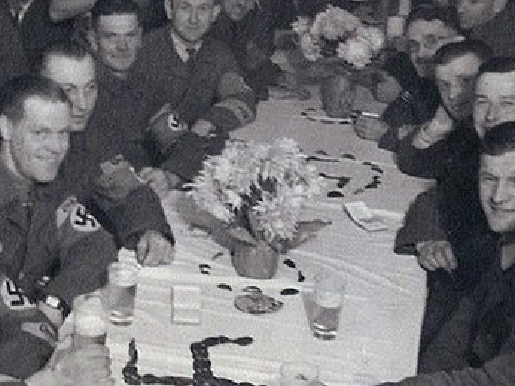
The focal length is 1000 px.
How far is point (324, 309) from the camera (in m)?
2.986
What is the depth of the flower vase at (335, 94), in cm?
559.0
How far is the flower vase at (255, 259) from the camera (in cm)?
334.8
